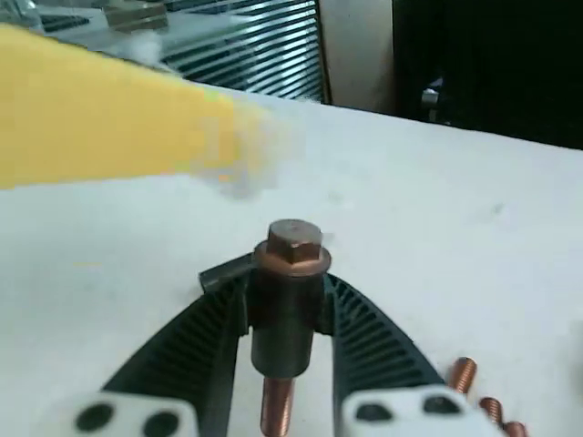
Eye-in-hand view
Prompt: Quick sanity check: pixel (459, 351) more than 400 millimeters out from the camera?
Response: no

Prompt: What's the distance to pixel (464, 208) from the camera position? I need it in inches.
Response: 13.3 inches

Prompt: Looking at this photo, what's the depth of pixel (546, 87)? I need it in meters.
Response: 0.623 meters

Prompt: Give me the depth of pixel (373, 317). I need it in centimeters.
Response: 10.8 centimeters

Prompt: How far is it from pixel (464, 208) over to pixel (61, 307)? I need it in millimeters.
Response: 298 millimeters

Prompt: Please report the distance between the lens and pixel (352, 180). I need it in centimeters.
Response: 38.3 centimeters

